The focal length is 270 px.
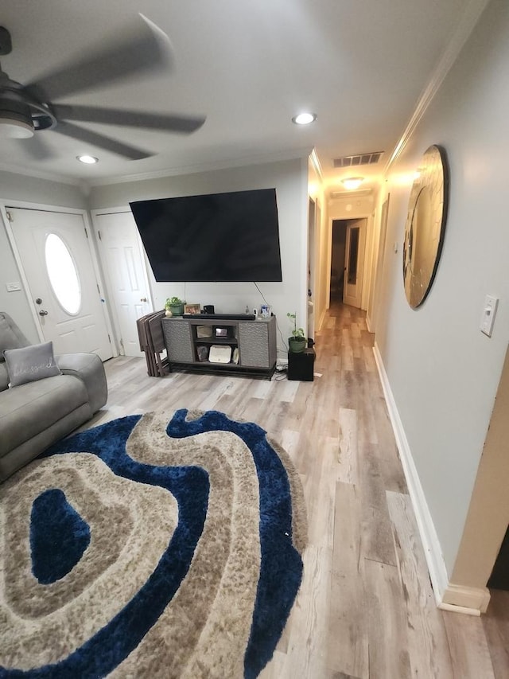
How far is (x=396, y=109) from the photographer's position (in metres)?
1.98

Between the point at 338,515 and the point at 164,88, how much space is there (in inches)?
106

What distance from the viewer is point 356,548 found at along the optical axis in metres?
1.36

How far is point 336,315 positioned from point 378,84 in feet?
14.5

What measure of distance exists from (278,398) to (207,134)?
8.16ft

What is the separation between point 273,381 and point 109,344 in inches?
106

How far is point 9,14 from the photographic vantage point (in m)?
1.07

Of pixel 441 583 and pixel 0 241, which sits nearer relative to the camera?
pixel 441 583

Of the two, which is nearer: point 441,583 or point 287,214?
point 441,583

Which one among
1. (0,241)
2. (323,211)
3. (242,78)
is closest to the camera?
(242,78)

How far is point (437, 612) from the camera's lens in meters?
1.11

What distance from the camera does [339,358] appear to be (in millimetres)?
3656

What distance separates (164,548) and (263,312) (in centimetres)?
243

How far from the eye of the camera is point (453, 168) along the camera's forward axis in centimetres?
128

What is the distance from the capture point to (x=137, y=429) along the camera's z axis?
2326 mm

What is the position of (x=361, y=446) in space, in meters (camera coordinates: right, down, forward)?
(0.82, 0.81, 2.06)

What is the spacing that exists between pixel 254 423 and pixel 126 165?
10.2 feet

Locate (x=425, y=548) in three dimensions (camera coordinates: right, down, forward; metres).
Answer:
(0.84, 1.02, 1.32)

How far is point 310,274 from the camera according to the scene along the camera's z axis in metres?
3.77

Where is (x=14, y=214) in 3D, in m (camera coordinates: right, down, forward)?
(-2.60, -1.36, 2.93)

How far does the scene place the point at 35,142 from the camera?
2.26 meters

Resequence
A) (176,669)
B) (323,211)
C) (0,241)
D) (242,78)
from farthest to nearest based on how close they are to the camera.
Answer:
(323,211)
(0,241)
(242,78)
(176,669)

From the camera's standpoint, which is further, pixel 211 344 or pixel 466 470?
pixel 211 344
